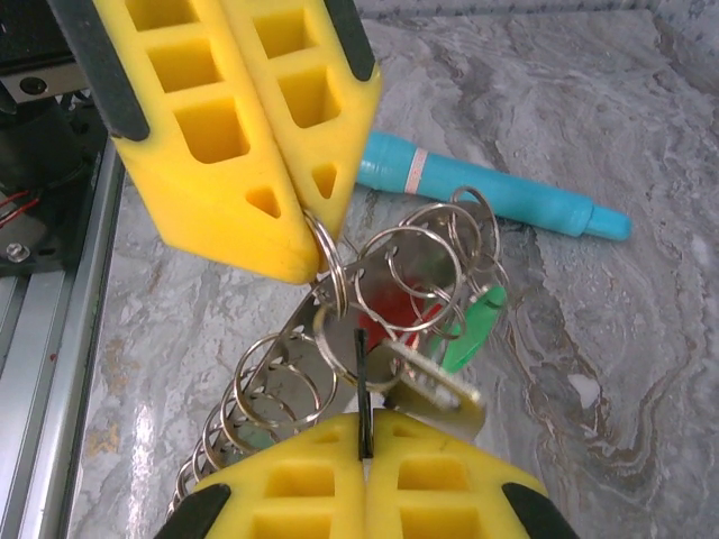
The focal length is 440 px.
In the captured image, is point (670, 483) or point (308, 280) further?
point (670, 483)

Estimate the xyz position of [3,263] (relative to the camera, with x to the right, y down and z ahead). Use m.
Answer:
(-0.240, -0.004, 0.291)

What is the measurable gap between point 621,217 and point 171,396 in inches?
13.26

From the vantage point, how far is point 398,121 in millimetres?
434

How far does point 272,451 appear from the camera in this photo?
0.244 ft

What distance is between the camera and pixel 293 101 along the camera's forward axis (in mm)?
84

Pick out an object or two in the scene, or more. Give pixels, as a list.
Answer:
- teal pen [483,188]
- flat pale key [435,390]
- keyring [337,297]
- red tag [396,309]

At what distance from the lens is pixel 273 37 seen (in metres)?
0.083

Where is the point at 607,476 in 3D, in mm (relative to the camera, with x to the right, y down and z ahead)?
(135, 114, 238)

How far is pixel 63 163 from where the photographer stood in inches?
12.75

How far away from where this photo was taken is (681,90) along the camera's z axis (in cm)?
50.5

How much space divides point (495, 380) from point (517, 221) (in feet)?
0.472

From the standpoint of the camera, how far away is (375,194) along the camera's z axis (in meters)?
0.365

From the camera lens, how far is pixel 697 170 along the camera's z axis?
412mm

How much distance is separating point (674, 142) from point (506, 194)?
243 mm

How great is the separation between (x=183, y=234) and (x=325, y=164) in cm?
3.0

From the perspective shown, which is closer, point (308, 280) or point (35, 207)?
point (308, 280)

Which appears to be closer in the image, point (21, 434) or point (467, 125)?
point (21, 434)
